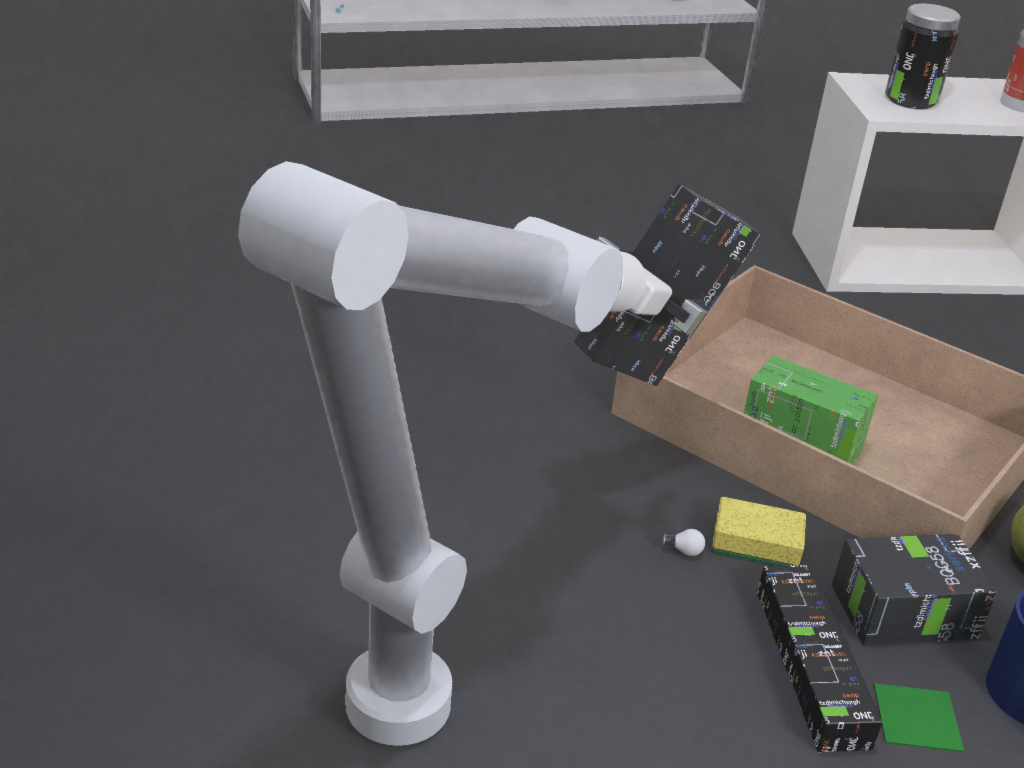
the bulb at 686,542 / the tile at 918,718 distance - 0.9 ft
the box at 684,261 z distance from camera - 3.9 ft
camera depth of the sponge at 759,533 - 4.1 ft
estimated 3D distance, the sponge at 759,533 to the box at 684,261 - 0.9 ft
distance from camera to the point at 347,530 - 4.1 ft
camera-to-tile at 918,718 distance - 3.6 ft
sensor-to-bulb at 686,542 distance - 4.1 ft
distance from camera to the point at 289,351 - 4.9 ft
